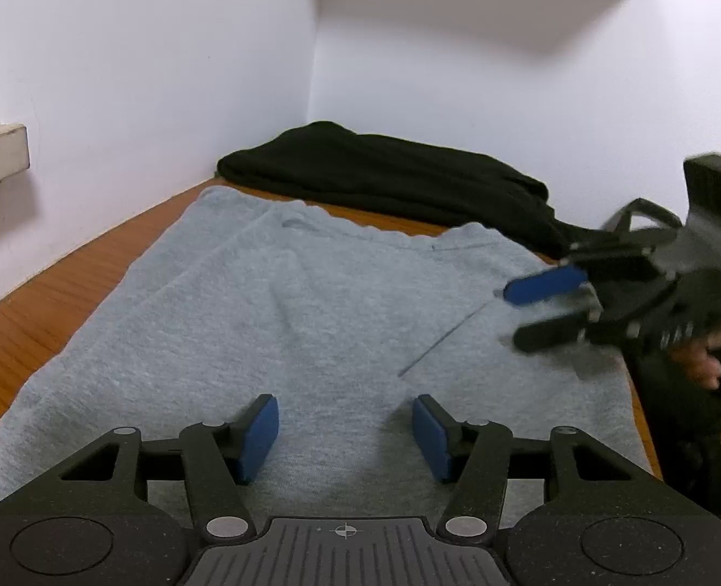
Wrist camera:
Q1. Does the photo show a black garment?
A1. yes

Q2. What distance separates the wooden table at column 0, row 328 from the camera? A rough figure will do. (Use 'N/A' if it's out of view.)
A2. ~0.17 m

Q3. Looking at this photo, what's the depth of pixel column 240, row 6? A rough figure will do.
A3. ~0.36 m

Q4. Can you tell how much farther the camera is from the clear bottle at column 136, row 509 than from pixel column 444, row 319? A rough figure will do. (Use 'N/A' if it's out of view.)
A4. N/A

Q5. What depth would a depth sensor at the camera report for the grey sweatshirt at column 250, row 328? A rough figure will do. (Use 'N/A' if it's out of view.)
A5. ~0.20 m

